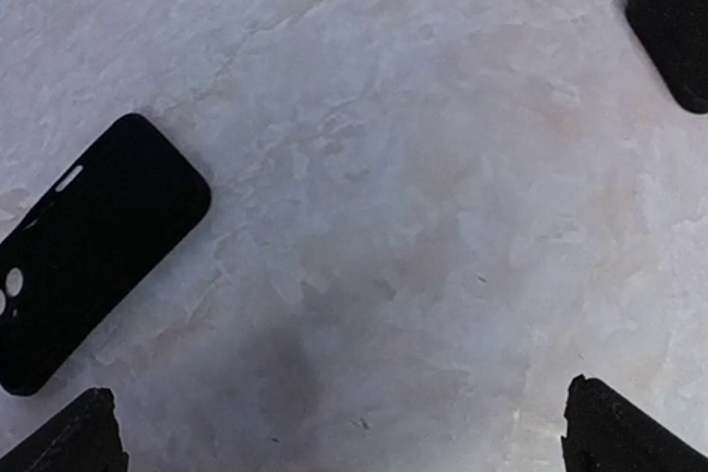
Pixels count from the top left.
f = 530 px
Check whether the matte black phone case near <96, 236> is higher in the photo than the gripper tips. yes
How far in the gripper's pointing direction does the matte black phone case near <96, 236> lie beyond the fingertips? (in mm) 139
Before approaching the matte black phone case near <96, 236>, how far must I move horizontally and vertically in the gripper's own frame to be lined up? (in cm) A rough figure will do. 12 left and 5 down
